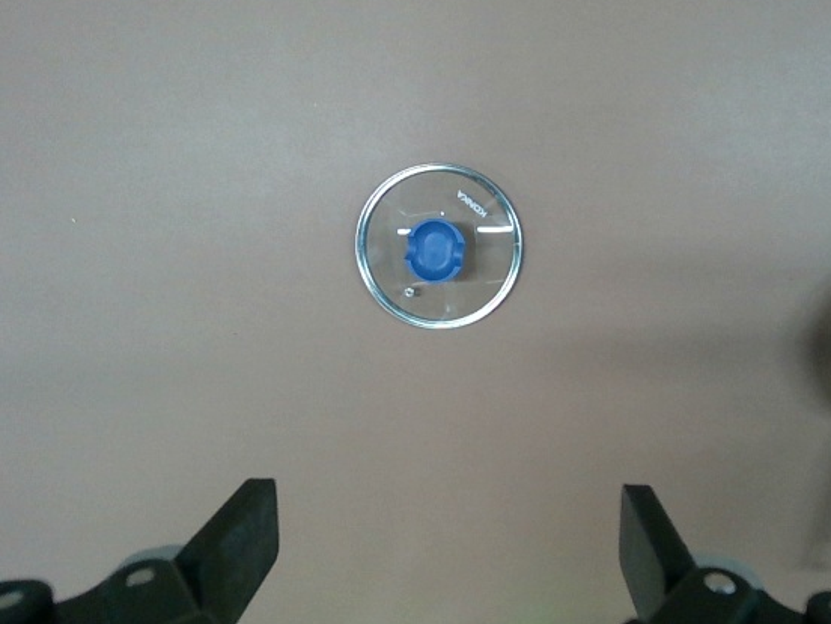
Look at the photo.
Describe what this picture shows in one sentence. A round clear glass lid with a blue knob lies on a plain greyish-beige surface, with two black gripper fingers at the bottom of the view.
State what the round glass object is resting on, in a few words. A plain greyish-beige surface
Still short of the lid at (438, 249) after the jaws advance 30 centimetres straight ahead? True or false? true
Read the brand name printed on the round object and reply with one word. KONKA
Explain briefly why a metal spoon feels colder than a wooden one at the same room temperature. Metal conducts heat away from your hand faster than wood does.
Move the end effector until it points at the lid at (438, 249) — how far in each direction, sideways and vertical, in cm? 3.6 centimetres to the left and 7.3 centimetres up in the end effector's frame.
